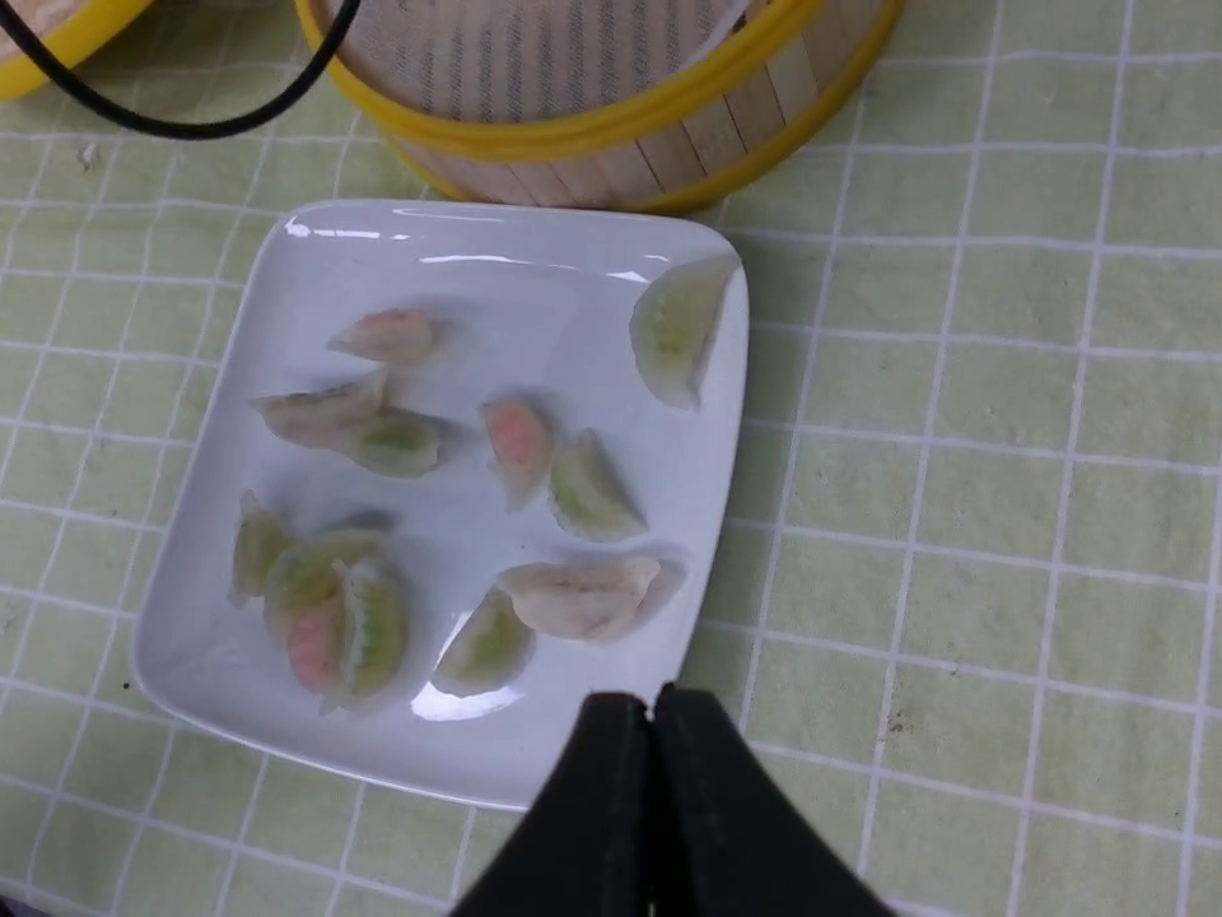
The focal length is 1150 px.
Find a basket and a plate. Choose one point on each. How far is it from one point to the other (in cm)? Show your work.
Basket: at (662, 150), depth ~ 44.2 cm
Plate: at (526, 278), depth ~ 48.3 cm
Gap in the image plane ~ 6.9 cm
Depth gap = 48.3 - 44.2 = 4.1 cm
Straight-line distance = sqrt(gap in the image plane**2 + depth gap**2) = sqrt(6.9**2 + 4.1**2) = 8.0 cm
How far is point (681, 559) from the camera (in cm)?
42.5
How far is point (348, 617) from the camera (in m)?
0.455
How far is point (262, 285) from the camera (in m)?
0.515
